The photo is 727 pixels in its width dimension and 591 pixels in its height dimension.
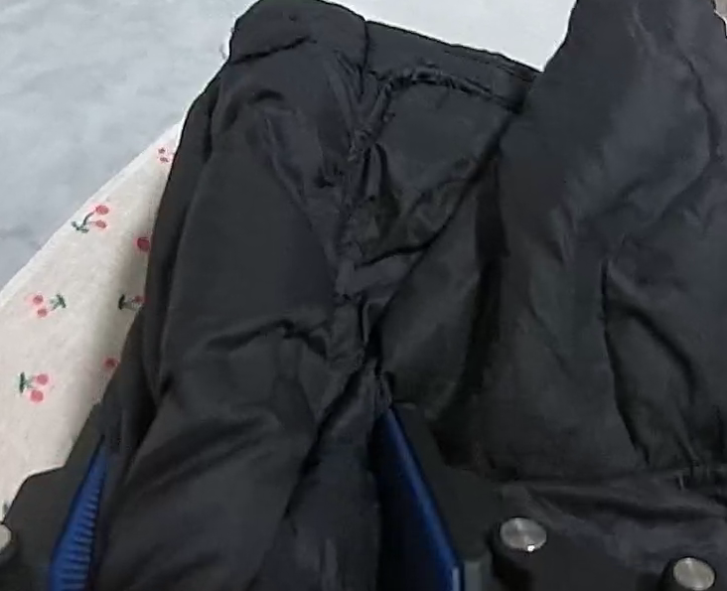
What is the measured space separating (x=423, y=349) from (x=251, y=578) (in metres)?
0.069

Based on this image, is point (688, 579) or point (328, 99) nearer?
point (688, 579)

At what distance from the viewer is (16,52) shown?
0.326 m

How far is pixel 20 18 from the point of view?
1.144 feet

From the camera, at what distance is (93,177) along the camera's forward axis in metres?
0.282

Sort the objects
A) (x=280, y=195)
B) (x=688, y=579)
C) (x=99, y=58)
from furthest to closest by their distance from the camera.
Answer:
(x=99, y=58) > (x=280, y=195) > (x=688, y=579)

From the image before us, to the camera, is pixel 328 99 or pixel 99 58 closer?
pixel 328 99

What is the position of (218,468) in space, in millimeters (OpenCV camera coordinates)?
(-23, 28, 94)

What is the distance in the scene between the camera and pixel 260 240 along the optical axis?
12.3 cm

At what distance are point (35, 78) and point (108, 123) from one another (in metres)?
0.066

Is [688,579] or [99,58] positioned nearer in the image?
[688,579]

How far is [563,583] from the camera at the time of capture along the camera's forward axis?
68 millimetres

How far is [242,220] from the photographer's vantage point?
12.4 cm

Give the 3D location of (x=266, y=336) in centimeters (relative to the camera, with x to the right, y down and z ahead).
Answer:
(-1.8, 0.8, 11.3)

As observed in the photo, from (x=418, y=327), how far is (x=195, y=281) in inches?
2.13

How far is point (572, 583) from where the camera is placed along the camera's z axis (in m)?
0.068

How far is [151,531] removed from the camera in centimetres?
8.5

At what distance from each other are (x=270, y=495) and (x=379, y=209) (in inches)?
3.42

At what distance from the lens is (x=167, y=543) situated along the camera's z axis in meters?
0.084

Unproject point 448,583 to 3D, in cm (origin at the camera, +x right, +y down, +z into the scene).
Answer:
(1.2, 3.7, 7.2)

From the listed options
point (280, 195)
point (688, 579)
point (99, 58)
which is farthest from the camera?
point (99, 58)

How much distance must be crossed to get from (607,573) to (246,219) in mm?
95
